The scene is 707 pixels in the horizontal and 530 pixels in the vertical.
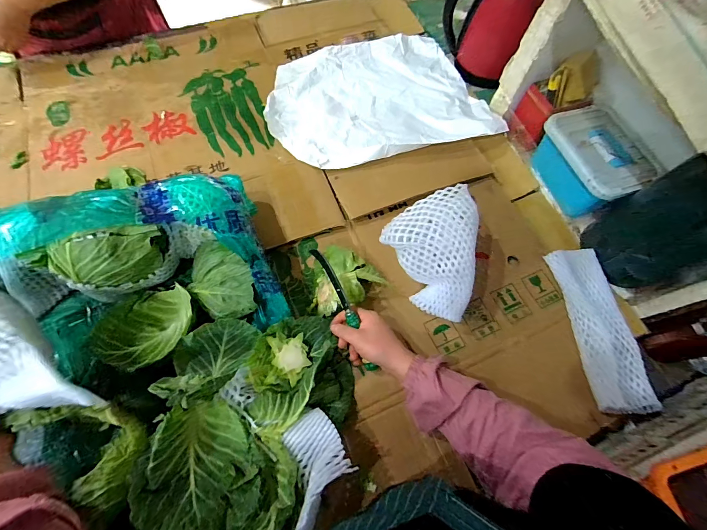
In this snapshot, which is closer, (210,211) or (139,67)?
(210,211)

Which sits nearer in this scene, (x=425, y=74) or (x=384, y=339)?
(x=384, y=339)

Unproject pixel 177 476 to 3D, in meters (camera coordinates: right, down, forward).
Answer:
(-0.208, 0.250, 0.393)

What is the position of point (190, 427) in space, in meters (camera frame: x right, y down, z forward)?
(-0.209, 0.208, 0.425)

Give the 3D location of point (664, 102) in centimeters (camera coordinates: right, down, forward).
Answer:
(36.9, -19.3, 39.3)

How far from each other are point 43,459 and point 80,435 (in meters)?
0.044

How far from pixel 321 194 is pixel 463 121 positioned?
35.7cm

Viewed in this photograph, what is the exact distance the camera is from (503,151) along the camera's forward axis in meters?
0.715

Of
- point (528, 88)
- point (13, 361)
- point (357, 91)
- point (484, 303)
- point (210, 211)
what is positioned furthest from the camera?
point (357, 91)

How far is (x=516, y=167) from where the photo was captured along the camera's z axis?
0.711 m

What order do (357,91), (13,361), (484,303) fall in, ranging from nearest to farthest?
(13,361) → (484,303) → (357,91)

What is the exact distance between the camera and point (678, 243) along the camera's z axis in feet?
1.610

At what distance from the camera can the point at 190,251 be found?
1.792 ft

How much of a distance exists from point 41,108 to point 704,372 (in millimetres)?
1393

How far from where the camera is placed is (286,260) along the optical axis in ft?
2.001

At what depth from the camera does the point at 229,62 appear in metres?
0.799

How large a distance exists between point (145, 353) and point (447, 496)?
45.2 cm

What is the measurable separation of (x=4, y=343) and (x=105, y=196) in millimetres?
226

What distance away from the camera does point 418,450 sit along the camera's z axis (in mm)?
491

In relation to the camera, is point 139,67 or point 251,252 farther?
point 139,67

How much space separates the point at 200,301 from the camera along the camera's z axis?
519 mm

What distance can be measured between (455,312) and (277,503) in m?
0.359

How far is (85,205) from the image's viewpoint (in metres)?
0.468
